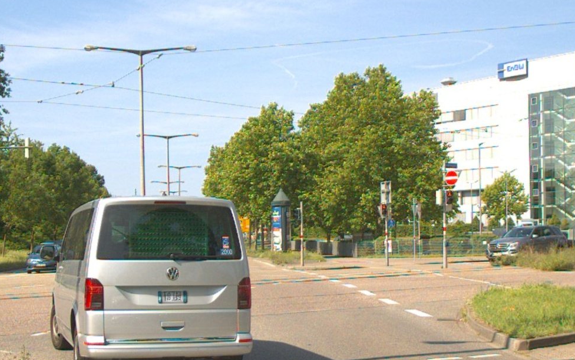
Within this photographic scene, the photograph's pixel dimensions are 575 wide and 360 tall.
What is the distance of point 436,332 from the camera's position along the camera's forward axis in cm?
1566

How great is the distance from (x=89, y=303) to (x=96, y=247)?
0.53 metres

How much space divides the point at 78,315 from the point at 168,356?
1533 mm

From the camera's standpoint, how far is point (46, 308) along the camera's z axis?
70.0ft

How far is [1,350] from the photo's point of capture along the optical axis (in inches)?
526

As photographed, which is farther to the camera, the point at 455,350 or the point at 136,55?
the point at 136,55

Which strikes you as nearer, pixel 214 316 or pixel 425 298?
pixel 214 316

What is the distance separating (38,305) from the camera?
22272mm

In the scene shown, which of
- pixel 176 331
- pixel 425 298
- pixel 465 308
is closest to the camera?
pixel 176 331

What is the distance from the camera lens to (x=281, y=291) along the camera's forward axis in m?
26.2

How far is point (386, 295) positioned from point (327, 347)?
10.6 meters

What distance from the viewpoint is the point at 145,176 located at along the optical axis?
148ft

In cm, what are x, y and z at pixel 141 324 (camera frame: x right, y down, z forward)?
(-145, 137, 934)

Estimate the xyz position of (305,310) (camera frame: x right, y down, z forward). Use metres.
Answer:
(0.38, 2.63, 20.20)

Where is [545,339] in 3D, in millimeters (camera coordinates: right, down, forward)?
(3650, 2160, 13665)

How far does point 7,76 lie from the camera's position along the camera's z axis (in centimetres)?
6021

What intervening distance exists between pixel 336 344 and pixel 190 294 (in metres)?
4.89

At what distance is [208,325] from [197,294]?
1.08 feet

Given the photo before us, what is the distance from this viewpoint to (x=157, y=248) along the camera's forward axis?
30.8ft

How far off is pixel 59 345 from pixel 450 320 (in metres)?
7.40

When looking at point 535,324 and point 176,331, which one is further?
point 535,324

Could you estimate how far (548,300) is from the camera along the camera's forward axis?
60.1 ft

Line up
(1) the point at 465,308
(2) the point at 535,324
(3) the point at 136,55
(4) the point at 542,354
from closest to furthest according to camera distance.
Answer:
(4) the point at 542,354, (2) the point at 535,324, (1) the point at 465,308, (3) the point at 136,55
